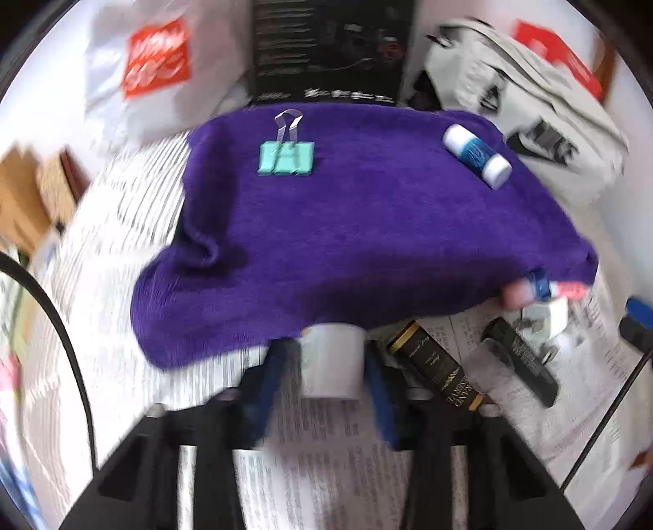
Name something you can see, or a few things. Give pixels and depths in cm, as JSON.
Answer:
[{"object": "white-and-blue tube", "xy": [476, 156], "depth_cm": 19.4}, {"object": "purple towel", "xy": [367, 228], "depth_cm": 16.1}, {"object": "black tube", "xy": [518, 363], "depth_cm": 11.4}, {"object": "teal binder clip", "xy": [287, 158], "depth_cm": 17.9}, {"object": "white cylinder", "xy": [332, 363], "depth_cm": 9.9}, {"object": "black-and-gold tube", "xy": [437, 367], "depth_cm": 11.3}]

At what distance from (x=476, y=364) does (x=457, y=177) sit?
178 millimetres

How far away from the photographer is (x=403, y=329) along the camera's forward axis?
0.126 meters

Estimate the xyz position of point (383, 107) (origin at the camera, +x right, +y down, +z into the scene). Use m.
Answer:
(0.064, -0.184, 0.211)

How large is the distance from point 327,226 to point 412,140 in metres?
0.166

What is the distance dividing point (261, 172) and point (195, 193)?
0.230 ft

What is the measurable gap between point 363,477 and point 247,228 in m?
0.159

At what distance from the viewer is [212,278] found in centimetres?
11.5

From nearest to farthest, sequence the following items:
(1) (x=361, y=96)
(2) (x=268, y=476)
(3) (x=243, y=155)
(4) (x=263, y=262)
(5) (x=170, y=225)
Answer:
(2) (x=268, y=476) → (4) (x=263, y=262) → (5) (x=170, y=225) → (3) (x=243, y=155) → (1) (x=361, y=96)

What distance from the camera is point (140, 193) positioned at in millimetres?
186

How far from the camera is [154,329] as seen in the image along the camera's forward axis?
0.305 ft

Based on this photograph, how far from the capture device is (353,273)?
143 mm

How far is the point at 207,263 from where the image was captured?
4.52 inches

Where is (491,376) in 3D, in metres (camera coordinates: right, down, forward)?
(0.101, 0.056, 0.118)

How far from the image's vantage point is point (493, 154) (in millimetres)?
184

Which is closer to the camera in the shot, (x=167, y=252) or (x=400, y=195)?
(x=167, y=252)

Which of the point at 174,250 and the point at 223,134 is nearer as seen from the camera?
the point at 174,250

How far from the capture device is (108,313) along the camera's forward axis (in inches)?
4.80
